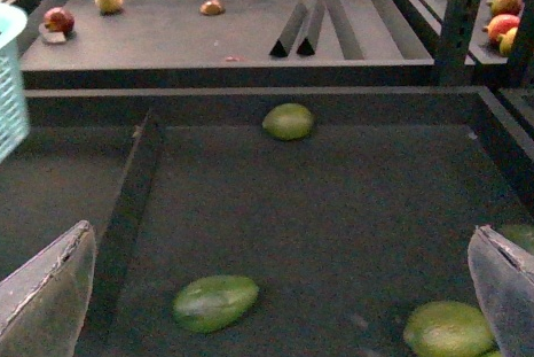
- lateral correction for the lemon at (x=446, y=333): 7.7 inches to the right
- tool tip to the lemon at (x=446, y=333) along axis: 8.9 inches
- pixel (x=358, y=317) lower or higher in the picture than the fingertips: lower
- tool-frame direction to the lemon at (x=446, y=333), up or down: down
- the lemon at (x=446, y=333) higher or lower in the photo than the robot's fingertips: lower
